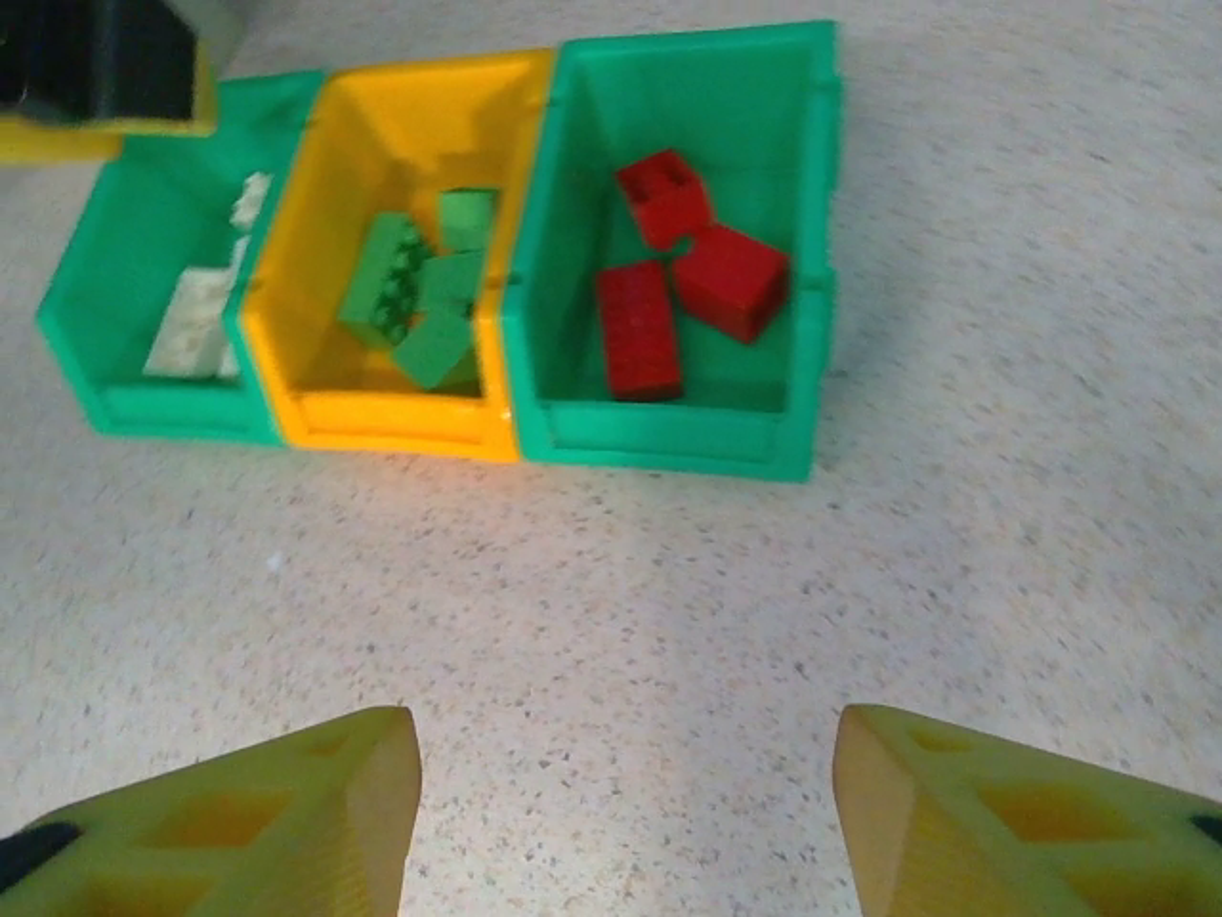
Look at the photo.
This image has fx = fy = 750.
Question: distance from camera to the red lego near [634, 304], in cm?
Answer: 33.8 centimetres

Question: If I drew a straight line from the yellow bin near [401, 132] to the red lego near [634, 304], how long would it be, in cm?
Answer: 16.2 centimetres

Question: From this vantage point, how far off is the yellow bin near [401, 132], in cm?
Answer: 38.5 centimetres

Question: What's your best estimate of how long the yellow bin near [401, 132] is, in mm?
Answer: 181 millimetres

